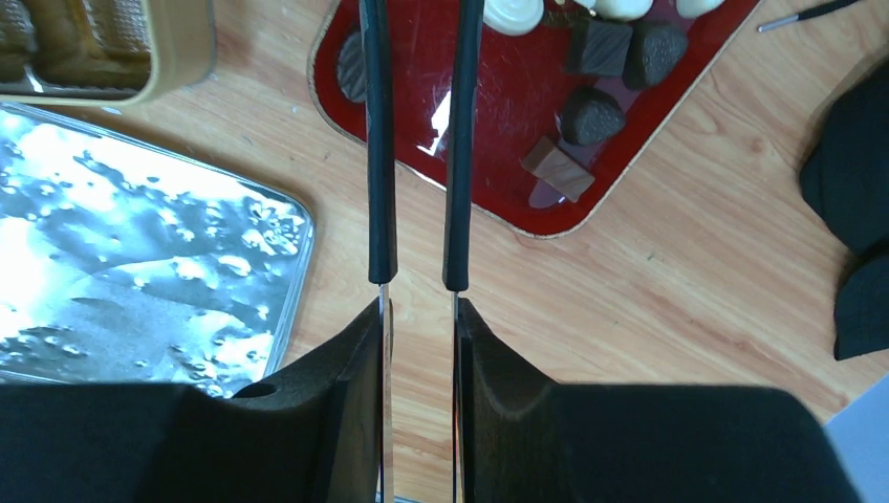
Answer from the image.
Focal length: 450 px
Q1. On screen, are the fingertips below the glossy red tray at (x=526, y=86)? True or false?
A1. True.

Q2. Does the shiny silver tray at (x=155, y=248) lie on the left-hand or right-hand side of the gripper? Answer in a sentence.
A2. Measured against the claw, the shiny silver tray at (x=155, y=248) lies left.

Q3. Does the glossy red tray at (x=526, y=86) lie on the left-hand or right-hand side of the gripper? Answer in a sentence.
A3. Measured against the claw, the glossy red tray at (x=526, y=86) lies right.

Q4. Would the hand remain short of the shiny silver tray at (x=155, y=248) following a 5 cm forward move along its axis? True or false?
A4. True

